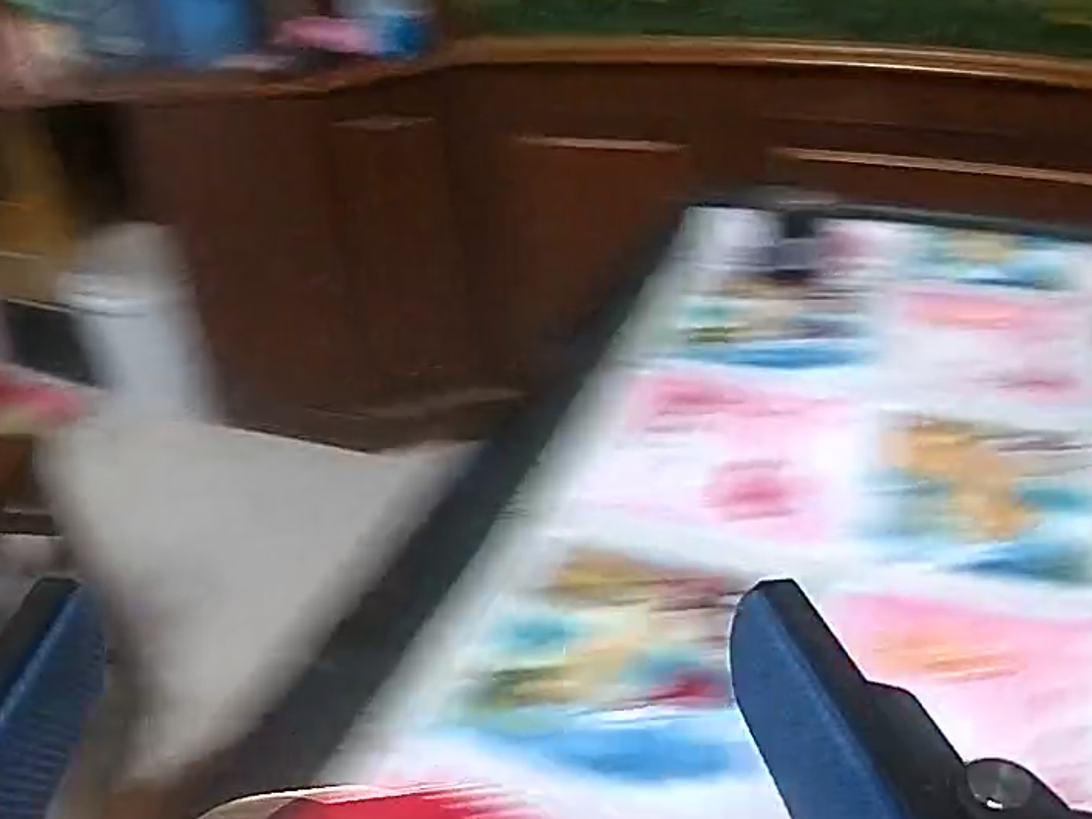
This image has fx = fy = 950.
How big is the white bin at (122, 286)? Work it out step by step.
Actual span ≈ 42.8 cm
Opposite edges: (106, 229), (161, 415)
Apparent span = sqrt((161 - 106)^2 + (415 - 229)^2) = 194 px
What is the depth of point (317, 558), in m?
1.548
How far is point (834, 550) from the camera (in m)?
0.397
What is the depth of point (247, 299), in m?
1.749
